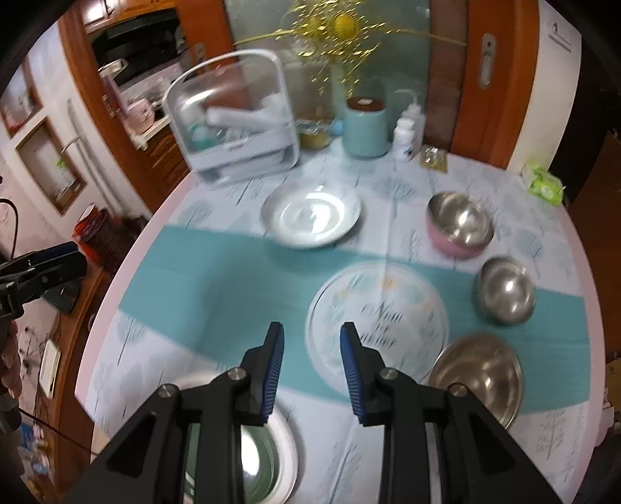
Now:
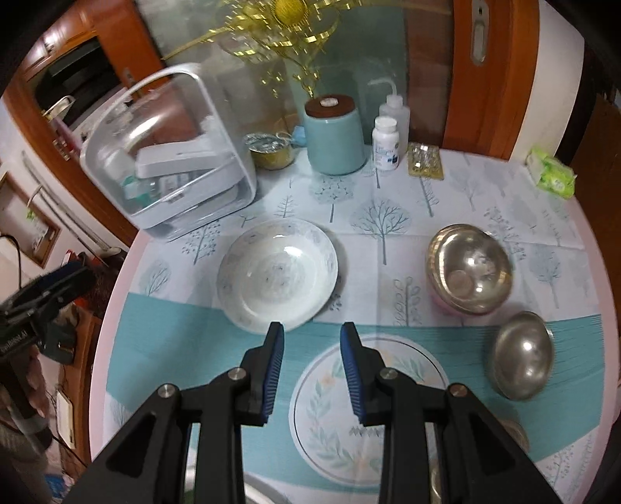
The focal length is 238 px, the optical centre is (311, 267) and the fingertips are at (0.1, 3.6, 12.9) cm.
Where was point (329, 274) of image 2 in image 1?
[352, 215]
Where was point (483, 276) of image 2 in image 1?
[472, 230]
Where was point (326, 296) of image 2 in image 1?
[348, 229]
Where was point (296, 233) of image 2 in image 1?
[329, 187]
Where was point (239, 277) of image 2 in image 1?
[278, 210]
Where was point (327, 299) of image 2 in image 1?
[348, 231]
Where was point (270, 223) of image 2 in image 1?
[309, 178]
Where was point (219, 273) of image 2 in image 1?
[263, 206]
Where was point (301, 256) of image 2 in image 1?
[330, 202]
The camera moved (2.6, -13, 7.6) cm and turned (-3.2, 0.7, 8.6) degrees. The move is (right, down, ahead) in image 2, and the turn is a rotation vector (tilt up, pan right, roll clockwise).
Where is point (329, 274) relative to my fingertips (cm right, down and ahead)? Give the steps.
Same point in image 1: (352, 215)
Lens distortion: small
With the camera's turn undone = (352, 215) rotated by (3.2, -0.7, -8.6) degrees = (340, 196)
Disparity in y = 196 - 274 = -78 px
Pixels from centre = 196 - 267 = -71 px
Depth = (focal length * move down - pixels from centre * move ahead) / disparity = (238 * (-13) - (-71) * 7.6) / (-78) = (-3094 - (-539.6)) / (-78) = -2554.4 / (-78) = 32.7 cm
Right of the camera = (x - centre x) * depth / focal length = (329 - 311) * 32.7 / 238 = 2.5 cm
Down from the camera = (y - centre y) * depth / focal length = (274 - 267) * 32.7 / 238 = 1.0 cm
From the fingertips = (right, down, depth) - fingertips = (2.5, 1.0, 32.7) - (0.1, 3.6, 12.9) = (2.4, -2.6, 19.8) cm
Would the fingertips close on that exact spot? no
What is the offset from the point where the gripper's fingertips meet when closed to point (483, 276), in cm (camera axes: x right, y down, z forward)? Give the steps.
Same point in image 1: (472, 230)
Lens distortion: too large to triangulate
Estimated depth ~ 25.0 cm
Right of the camera ~ 22.3 cm
Down from the camera ~ 1.2 cm
From the fingertips = (right, down, depth) - fingertips = (22.3, 1.2, 25.0) - (0.1, 3.6, 12.9) = (22.2, -2.4, 12.1) cm
Would the fingertips close on that exact spot? no
